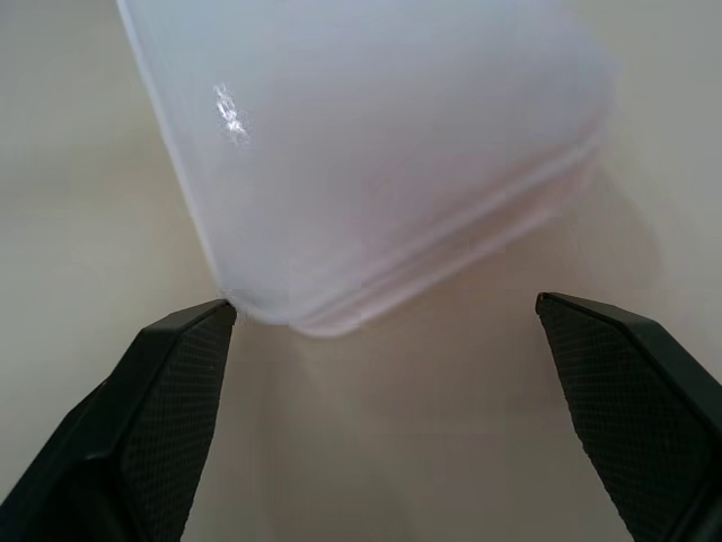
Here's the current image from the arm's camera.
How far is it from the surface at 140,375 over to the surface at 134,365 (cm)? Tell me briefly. 0.3 centimeters or so.
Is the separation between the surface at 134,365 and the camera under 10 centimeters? yes
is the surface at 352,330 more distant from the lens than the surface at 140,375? yes
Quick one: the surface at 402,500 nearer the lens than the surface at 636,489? no
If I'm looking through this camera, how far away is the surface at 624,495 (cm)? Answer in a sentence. The depth is 6.9 centimeters.
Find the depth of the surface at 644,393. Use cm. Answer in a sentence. Its depth is about 6.5 centimeters.
